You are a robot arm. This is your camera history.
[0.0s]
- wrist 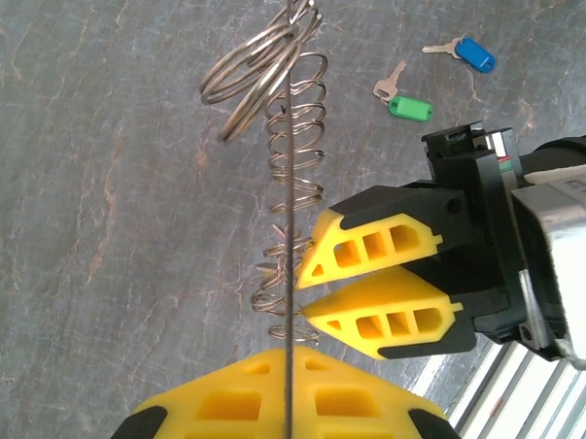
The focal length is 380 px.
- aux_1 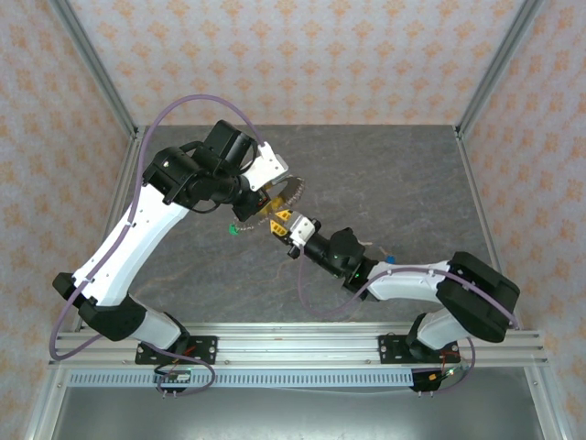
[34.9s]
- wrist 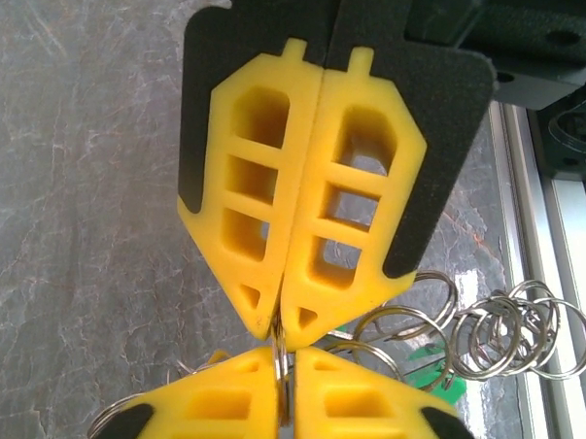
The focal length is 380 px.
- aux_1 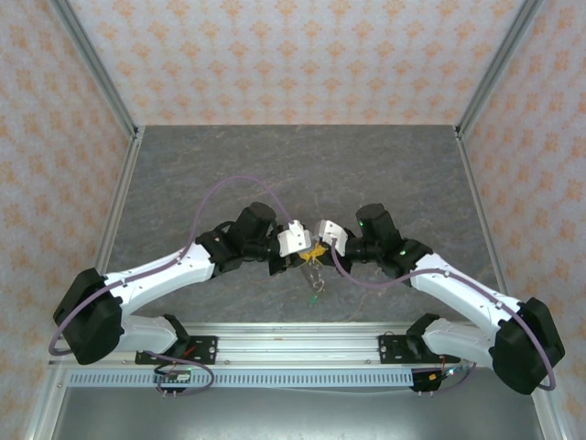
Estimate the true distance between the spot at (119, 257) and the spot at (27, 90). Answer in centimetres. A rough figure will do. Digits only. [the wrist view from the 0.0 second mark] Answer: 24
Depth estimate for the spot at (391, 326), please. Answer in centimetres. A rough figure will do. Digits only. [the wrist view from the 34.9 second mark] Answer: 24
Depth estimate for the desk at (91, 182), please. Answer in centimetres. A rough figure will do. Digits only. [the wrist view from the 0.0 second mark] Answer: 43
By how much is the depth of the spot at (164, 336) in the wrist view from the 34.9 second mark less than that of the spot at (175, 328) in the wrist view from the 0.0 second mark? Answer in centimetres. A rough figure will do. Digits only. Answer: 16
